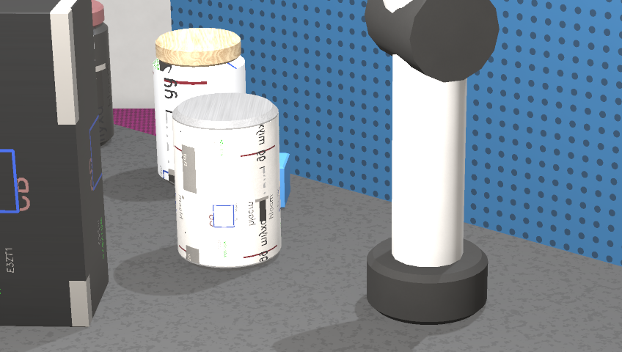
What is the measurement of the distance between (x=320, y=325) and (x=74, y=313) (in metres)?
0.159

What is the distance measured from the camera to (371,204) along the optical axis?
1202mm

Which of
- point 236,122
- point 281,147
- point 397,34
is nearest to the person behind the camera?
point 397,34

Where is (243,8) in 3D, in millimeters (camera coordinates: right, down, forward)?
(-68, -169, 1571)

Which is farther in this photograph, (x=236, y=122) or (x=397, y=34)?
(x=236, y=122)

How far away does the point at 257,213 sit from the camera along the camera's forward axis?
1.074 meters

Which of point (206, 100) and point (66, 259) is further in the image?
point (206, 100)

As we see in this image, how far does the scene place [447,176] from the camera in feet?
3.219

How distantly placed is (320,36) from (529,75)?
24.0cm

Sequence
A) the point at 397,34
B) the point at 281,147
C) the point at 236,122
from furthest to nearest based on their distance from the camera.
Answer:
1. the point at 281,147
2. the point at 236,122
3. the point at 397,34

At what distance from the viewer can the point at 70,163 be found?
3.161ft

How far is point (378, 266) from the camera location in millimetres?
1005

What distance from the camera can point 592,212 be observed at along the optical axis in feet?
4.470

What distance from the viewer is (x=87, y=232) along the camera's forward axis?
0.995 metres

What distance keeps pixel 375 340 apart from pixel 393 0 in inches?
8.41

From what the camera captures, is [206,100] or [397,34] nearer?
[397,34]

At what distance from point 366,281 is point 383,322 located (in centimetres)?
6.5

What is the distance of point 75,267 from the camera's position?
0.988 metres

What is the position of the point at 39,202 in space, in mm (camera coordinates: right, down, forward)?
(-170, 17, 974)

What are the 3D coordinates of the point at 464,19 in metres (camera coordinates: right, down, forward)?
(0.093, -0.095, 0.939)

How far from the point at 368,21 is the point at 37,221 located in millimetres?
244

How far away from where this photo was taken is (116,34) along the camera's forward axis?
14.548 feet

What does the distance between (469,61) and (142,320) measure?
271 mm
